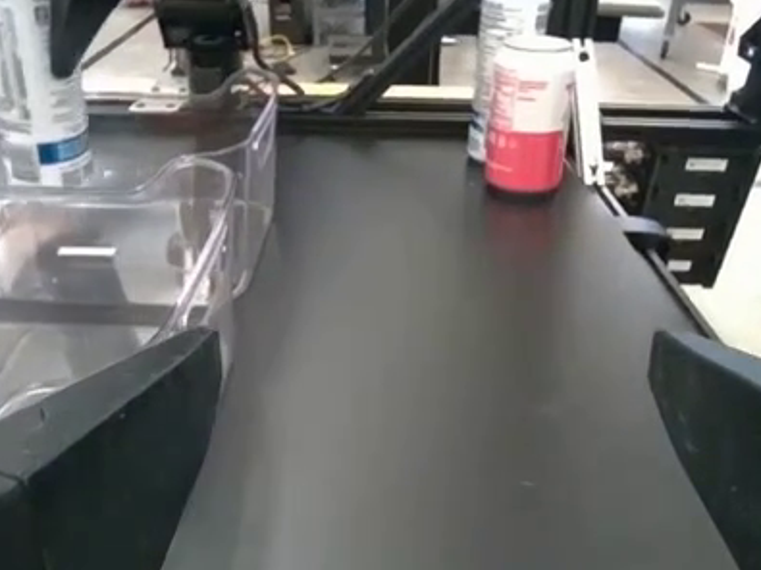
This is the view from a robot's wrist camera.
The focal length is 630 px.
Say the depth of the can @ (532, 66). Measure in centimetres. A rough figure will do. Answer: 49 cm
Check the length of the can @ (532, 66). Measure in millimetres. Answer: 130 mm
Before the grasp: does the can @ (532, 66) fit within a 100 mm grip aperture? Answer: yes
